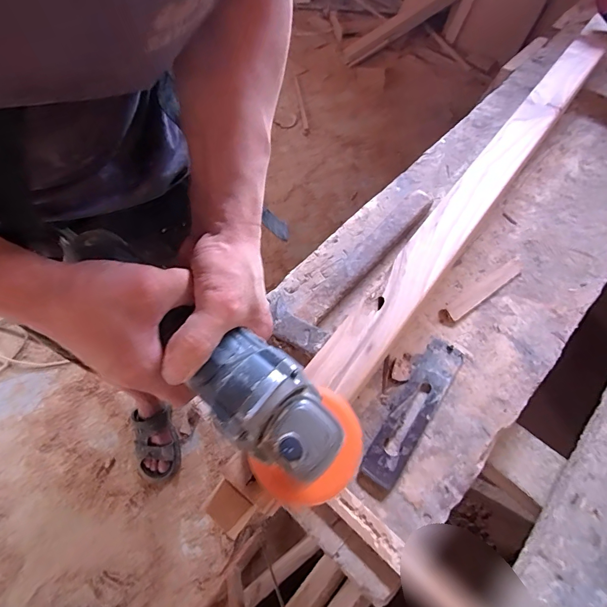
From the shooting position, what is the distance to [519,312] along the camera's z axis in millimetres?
465

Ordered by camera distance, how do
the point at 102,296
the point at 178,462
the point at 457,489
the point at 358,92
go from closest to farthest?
the point at 102,296
the point at 457,489
the point at 178,462
the point at 358,92

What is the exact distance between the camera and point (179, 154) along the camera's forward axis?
1.423 feet

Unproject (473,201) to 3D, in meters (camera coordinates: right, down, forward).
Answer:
(0.209, -0.126, 0.472)

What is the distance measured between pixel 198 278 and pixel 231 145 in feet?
0.34

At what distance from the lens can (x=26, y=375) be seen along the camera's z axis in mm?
1137

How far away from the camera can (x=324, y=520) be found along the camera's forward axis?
36.0 cm

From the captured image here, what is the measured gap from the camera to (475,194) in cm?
47.6

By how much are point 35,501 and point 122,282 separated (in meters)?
1.08

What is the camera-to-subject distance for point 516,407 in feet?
1.35

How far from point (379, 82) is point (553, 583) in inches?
79.06

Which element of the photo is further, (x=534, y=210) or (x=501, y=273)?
(x=534, y=210)

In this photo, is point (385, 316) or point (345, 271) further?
point (345, 271)

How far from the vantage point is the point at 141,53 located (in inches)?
7.74

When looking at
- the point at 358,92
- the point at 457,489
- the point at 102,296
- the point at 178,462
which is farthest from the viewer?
the point at 358,92

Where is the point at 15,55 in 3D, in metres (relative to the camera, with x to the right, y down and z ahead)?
(-0.137, -0.118, 0.181)

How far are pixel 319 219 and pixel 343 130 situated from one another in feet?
1.89

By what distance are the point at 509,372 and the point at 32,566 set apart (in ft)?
3.79

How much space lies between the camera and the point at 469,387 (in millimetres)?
421

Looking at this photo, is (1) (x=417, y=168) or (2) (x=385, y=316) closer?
(2) (x=385, y=316)

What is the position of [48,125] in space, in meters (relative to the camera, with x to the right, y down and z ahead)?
(-0.187, -0.131, 0.280)

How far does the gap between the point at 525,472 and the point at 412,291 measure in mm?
234

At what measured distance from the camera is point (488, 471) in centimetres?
43.4
